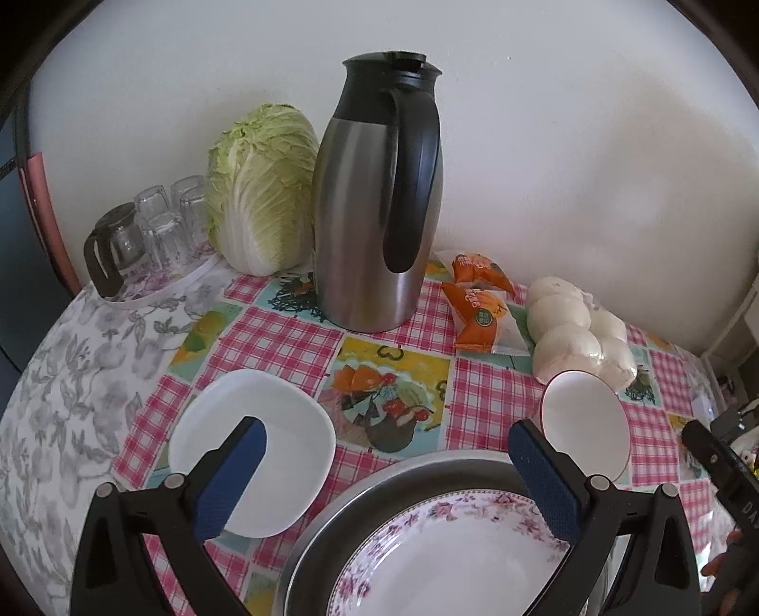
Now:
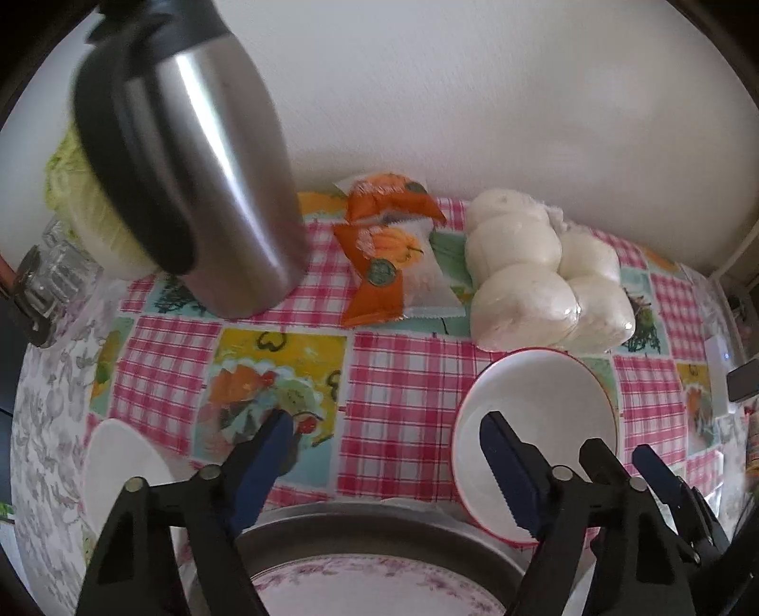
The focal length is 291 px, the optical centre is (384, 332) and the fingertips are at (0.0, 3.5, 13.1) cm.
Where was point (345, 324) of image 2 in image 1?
[449, 351]
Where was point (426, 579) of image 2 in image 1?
[521, 522]
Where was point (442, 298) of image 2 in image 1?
[516, 343]
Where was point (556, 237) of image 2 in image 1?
[588, 312]
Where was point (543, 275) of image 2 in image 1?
[582, 330]
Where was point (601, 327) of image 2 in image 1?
[615, 368]
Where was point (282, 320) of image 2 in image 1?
[398, 340]
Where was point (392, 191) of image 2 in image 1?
[483, 267]
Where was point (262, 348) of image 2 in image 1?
[382, 356]
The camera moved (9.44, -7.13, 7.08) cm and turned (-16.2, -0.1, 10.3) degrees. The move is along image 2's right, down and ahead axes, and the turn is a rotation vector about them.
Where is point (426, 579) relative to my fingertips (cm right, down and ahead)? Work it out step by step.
Match in image 1: (521, 522)
Lens distortion: too large to triangulate
Depth ~ 11.6 cm
Right of the camera ~ 2.3 cm
Down from the camera ~ 13.7 cm
Offset = (right, down, depth) - fingertips = (2.3, 13.7, 11.6) - (0.0, 3.5, 13.1) = (2.3, 10.2, -1.5) cm
Would closing now pinch that exact spot? no
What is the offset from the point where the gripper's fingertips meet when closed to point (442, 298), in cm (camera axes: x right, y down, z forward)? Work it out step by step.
Match in image 1: (516, 343)
Lens distortion: too large to triangulate
Depth ~ 21.2 cm
Right of the camera = (x - centre x) * depth / focal length = (442 - 384) * 21.2 / 291 = 4.2 cm
Down from the camera = (y - centre y) * depth / focal length = (298 - 332) * 21.2 / 291 = -2.5 cm
Offset = (right, down, depth) - fingertips = (4.2, -2.5, 21.2) - (0.0, 3.5, 13.1) = (4.2, -6.0, 8.1) cm
Would closing now pinch that exact spot? no
